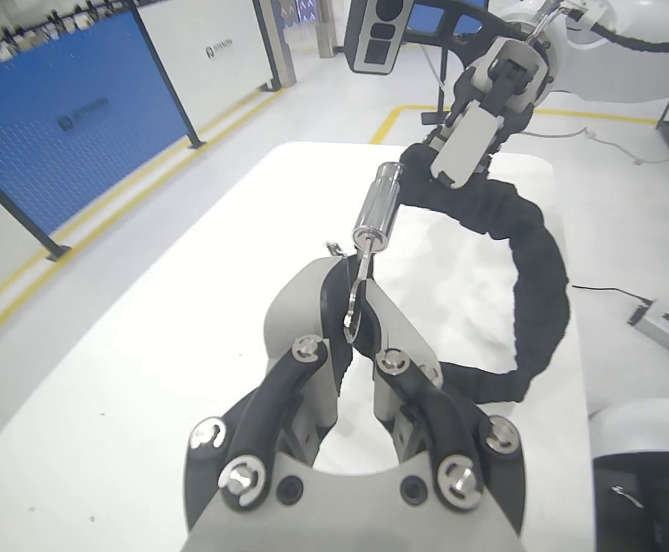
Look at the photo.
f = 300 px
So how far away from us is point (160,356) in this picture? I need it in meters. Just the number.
0.355
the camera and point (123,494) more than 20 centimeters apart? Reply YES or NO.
YES
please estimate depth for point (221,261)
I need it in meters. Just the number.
0.450
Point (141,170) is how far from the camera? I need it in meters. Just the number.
2.568
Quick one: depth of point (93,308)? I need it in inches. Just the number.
63.3
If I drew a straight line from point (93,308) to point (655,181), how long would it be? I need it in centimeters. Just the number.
310.9
